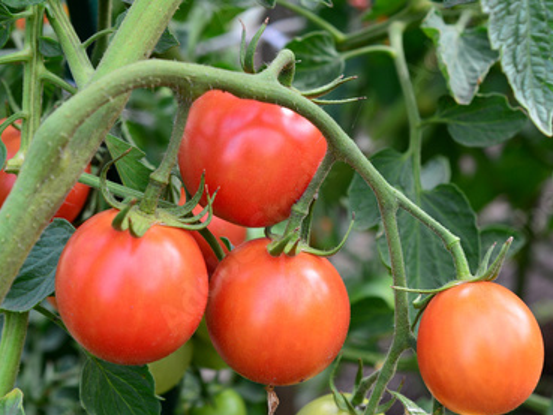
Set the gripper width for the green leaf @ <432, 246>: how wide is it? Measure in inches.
2.3 inches
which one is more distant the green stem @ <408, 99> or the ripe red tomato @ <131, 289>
The green stem
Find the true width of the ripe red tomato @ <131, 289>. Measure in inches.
2.5 inches
